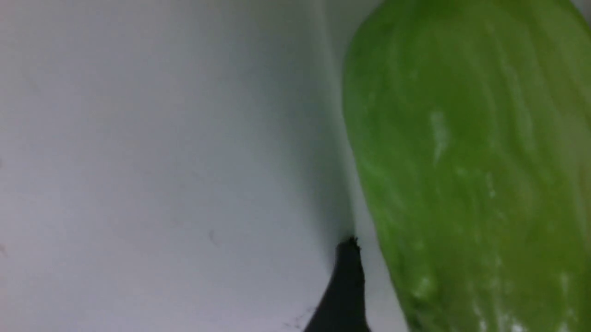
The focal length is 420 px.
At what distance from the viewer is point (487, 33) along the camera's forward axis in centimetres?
10.2

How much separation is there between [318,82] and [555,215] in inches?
2.77

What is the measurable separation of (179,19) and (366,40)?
0.04m

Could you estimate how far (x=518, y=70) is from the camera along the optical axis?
0.341 ft

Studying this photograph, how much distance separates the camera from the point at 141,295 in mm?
118

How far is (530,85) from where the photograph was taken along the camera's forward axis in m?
0.10

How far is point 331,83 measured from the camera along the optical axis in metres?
0.11

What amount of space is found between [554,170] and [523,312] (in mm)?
40

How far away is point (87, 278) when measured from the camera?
0.375ft

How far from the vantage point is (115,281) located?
11.6 centimetres

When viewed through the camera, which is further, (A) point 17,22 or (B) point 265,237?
(B) point 265,237

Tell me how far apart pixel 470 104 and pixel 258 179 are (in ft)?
0.19

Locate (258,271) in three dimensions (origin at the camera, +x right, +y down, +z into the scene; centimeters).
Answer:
(-1.3, 2.8, 12.1)

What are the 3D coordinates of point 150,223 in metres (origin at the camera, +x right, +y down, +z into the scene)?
(-0.041, 0.013, 0.112)

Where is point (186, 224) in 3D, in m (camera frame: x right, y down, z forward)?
(-0.032, 0.014, 0.113)

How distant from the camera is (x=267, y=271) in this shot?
121 millimetres

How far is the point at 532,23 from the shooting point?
0.337 ft

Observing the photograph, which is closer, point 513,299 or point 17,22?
point 17,22

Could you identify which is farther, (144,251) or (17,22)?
(144,251)

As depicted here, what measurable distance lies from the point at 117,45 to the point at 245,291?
0.07m
